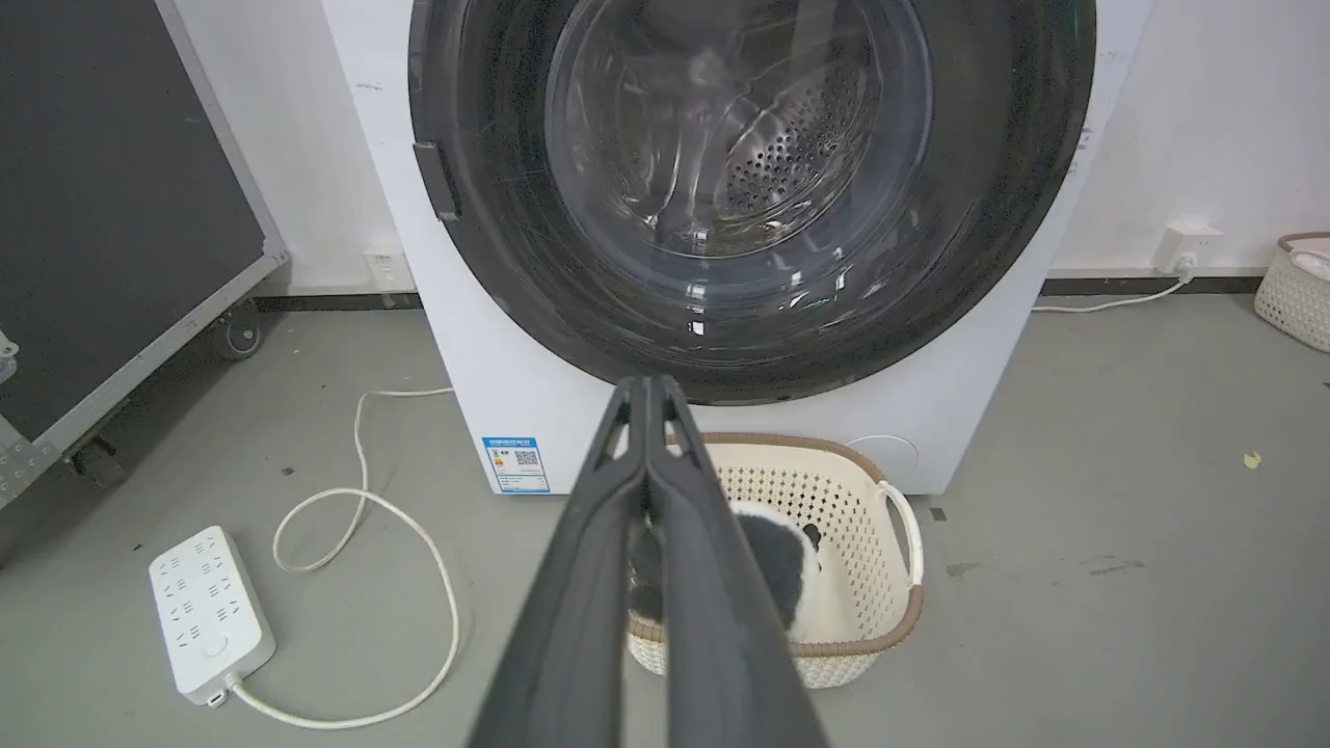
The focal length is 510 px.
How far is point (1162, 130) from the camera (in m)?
0.84
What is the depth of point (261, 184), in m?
1.00
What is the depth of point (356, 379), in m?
0.97
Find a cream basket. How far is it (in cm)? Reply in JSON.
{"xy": [805, 476], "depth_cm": 59.5}
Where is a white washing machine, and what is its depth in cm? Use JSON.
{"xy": [732, 193], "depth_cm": 46.5}
